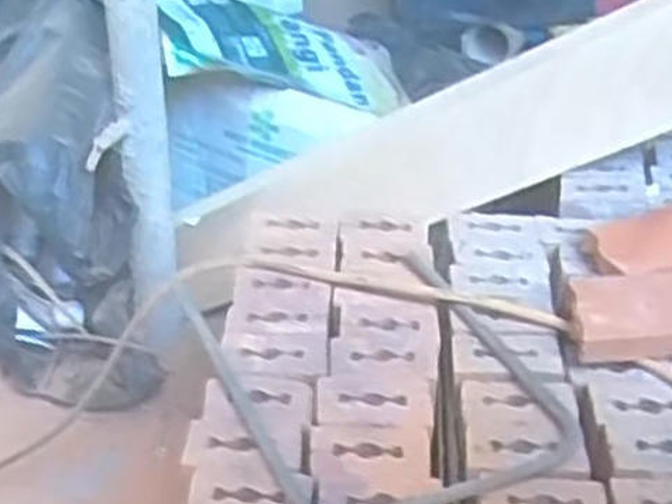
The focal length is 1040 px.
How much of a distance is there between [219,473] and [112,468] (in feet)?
1.159

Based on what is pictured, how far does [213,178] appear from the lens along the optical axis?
1042mm

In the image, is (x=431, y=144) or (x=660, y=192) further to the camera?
(x=431, y=144)

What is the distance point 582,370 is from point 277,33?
61.7 cm

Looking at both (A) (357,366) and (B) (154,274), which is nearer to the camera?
(A) (357,366)

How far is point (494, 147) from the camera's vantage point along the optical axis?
0.930 m

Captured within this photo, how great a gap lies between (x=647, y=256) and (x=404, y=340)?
0.180 meters

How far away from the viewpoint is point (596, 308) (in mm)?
635

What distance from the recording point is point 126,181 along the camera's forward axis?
915mm

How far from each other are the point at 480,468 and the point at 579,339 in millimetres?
109

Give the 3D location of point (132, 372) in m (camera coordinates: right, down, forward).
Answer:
(-0.180, 0.106, 0.920)

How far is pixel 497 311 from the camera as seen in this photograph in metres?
0.656

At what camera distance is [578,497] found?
539mm

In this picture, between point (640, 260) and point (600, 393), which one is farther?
point (640, 260)

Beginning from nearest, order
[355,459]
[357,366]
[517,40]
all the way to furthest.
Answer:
[355,459], [357,366], [517,40]

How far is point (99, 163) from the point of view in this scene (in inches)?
34.49

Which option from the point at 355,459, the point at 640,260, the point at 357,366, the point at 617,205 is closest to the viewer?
the point at 355,459

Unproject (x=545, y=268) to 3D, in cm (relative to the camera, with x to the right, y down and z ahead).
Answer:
(14.1, 1.1, 71.2)

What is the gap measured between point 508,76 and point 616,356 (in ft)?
1.023

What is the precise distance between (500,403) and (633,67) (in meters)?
0.353

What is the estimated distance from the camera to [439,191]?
38.66 inches

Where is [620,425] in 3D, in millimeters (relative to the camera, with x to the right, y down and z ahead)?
(155, 95, 578)

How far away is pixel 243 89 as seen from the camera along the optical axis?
0.957 meters
